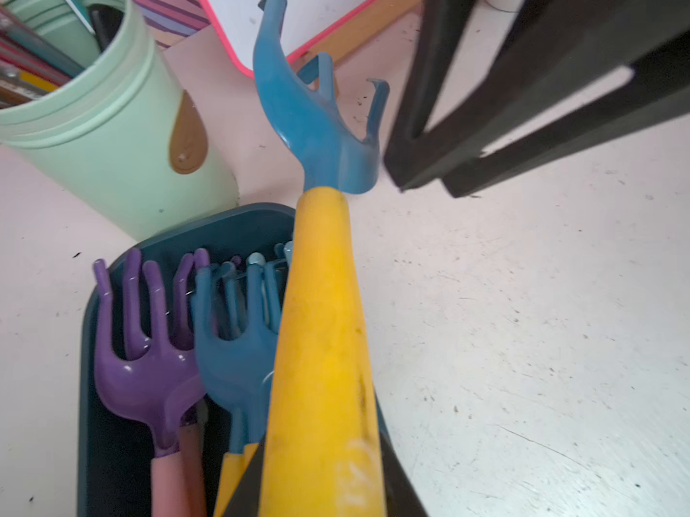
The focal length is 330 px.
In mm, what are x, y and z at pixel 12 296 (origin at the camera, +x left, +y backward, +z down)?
(305, -276, 33)

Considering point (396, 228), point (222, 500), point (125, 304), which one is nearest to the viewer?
point (222, 500)

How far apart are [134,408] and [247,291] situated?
0.087 meters

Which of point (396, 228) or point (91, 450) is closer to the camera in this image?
point (91, 450)

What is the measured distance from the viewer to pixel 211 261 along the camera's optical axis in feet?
0.794

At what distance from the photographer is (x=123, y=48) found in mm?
153

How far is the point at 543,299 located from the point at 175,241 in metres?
0.264

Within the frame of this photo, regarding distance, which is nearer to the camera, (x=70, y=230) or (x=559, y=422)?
(x=559, y=422)

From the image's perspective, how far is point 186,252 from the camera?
22.7cm

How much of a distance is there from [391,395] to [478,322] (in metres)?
0.081

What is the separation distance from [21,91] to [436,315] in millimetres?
280

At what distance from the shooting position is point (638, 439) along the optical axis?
214 millimetres

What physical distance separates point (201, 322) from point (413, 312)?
15.0 cm

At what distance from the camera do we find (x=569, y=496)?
0.672 ft

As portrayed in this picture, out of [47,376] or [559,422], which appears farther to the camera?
[47,376]

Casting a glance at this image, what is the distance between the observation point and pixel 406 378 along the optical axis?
23.3 centimetres

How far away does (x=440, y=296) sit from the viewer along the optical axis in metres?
0.254

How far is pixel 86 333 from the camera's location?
0.620ft

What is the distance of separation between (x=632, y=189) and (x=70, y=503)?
0.474m

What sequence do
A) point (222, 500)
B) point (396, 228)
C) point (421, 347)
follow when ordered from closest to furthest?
1. point (222, 500)
2. point (421, 347)
3. point (396, 228)

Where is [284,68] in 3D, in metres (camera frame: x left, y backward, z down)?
(0.022, -0.116, -0.064)

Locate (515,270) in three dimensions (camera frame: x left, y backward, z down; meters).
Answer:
(-0.128, -0.258, 0.008)

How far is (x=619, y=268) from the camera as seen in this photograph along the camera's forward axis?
25.5cm
